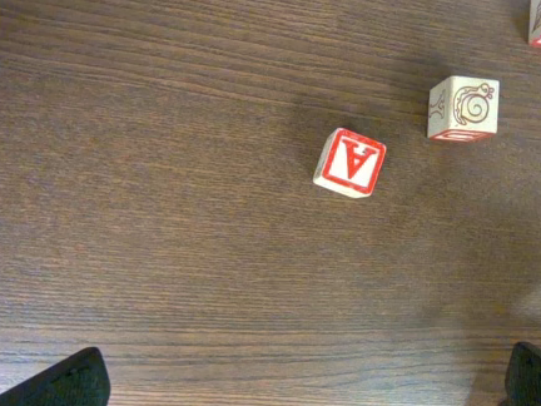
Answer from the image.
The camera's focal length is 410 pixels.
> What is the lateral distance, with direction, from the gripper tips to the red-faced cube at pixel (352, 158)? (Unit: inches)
Right 1 in
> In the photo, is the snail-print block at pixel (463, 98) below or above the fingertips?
Above
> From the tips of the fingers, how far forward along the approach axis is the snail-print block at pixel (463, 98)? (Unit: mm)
170 mm
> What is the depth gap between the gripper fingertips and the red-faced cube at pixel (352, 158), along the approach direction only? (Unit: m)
0.15 m
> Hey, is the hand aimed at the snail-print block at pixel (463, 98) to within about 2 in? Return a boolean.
False
